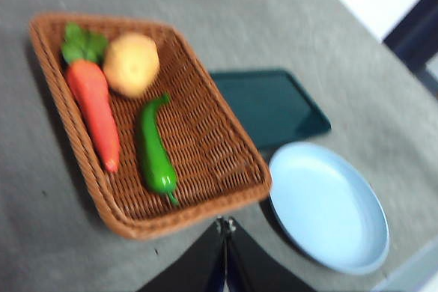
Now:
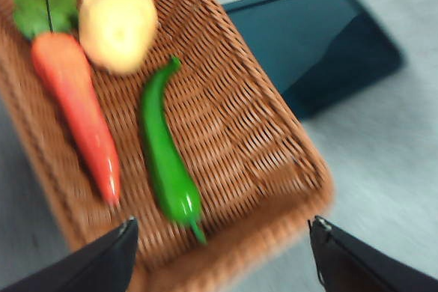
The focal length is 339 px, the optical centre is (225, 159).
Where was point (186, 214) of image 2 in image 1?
[165, 186]
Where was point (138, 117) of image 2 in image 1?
[136, 127]
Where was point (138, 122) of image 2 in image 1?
[135, 130]
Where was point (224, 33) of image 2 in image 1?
[203, 80]
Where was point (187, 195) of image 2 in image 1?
[167, 175]
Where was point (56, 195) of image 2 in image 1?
[81, 148]
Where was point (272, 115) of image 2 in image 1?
[233, 133]
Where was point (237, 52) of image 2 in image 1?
[210, 92]
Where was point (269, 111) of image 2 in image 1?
[230, 130]
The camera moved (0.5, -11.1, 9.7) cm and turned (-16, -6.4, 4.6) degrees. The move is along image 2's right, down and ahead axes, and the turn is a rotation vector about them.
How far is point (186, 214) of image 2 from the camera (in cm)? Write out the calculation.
In image 1: (165, 186)
Lens distortion: small
Corrected for the turn = (165, 186) rotated by (16, 6.4, -4.6) degrees = (202, 94)
Shift in y = 94 - 214 = -120 px
Pixels from centre = 94 - 159 = -65 px
Depth = (focal length * move down - pixels from centre * move ahead) / shift = (339 * (-11.1) - (-65) * 9.7) / (-120) = (-3762.9 - (-630.5)) / (-120) = -3132.4 / (-120) = 26.1 cm
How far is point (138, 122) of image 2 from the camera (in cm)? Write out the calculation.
In image 1: (135, 130)
Lens distortion: small
Corrected for the turn = (135, 130) rotated by (16, 6.4, -4.6) degrees = (164, 38)
Shift in y = 38 - 122 = -84 px
Pixels from centre = 38 - 159 = -121 px
Depth = (focal length * move down - pixels from centre * move ahead) / shift = (339 * (-11.1) - (-121) * 9.7) / (-84) = (-3762.9 - (-1173.7)) / (-84) = -2589.2 / (-84) = 30.8 cm
